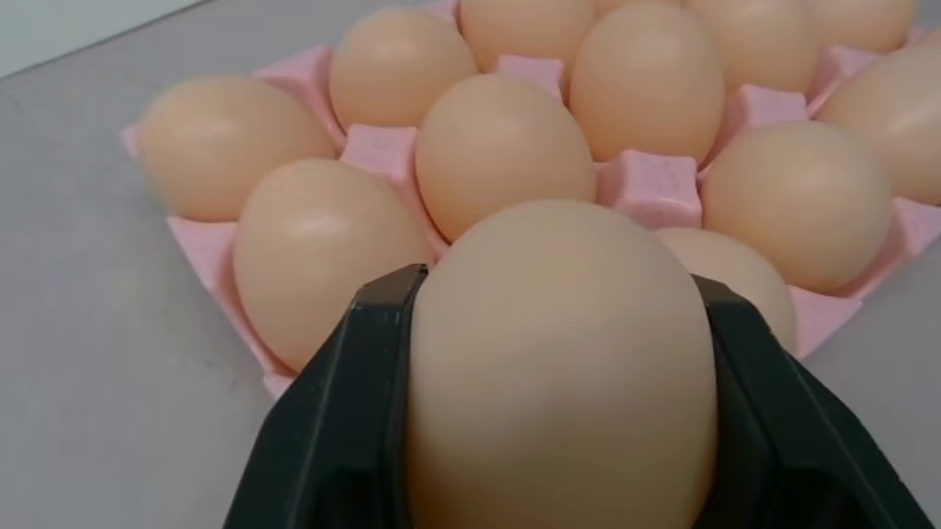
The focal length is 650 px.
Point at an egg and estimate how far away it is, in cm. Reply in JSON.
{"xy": [214, 135], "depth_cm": 13.3}
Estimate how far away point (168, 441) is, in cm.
13.3
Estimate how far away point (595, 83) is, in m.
0.15
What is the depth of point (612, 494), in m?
0.07
